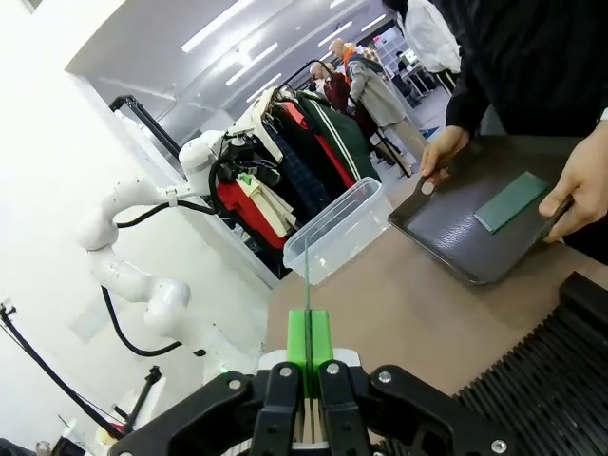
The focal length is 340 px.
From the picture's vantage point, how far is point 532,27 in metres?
0.34

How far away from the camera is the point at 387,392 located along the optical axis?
0.348ft

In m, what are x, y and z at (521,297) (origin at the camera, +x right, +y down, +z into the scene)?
(0.293, 0.083, 0.398)

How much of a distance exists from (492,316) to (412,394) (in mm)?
383

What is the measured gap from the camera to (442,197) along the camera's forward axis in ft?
2.06

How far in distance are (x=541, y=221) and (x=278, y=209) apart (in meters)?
1.86

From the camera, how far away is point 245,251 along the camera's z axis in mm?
2468

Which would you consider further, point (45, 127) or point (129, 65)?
point (129, 65)

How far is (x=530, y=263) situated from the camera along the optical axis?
42.6cm

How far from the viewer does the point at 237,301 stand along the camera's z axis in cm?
211.4

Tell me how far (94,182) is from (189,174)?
1247 mm

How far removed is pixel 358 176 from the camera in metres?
1.94

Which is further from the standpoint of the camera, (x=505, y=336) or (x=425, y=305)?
(x=425, y=305)

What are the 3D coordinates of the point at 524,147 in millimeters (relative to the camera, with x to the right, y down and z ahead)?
(374, -152, 489)

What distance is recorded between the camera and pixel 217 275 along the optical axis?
2.09m

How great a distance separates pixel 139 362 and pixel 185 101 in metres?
3.70

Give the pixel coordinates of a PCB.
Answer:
[306, 271]

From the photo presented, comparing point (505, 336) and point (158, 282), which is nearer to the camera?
point (505, 336)
